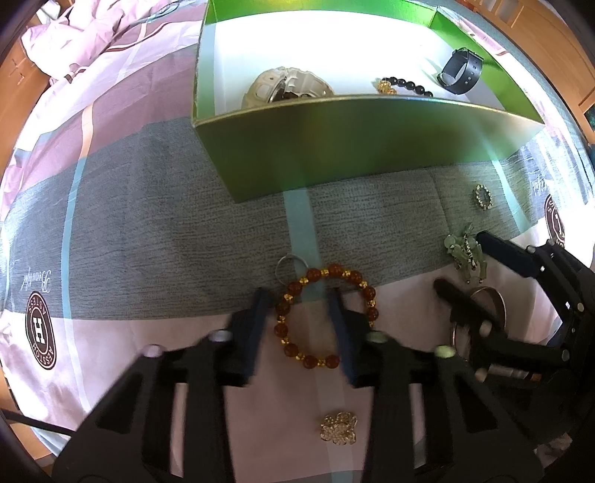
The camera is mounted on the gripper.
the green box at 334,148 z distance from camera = 10.3 cm
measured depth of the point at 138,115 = 15.4 cm
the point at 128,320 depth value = 11.3 cm
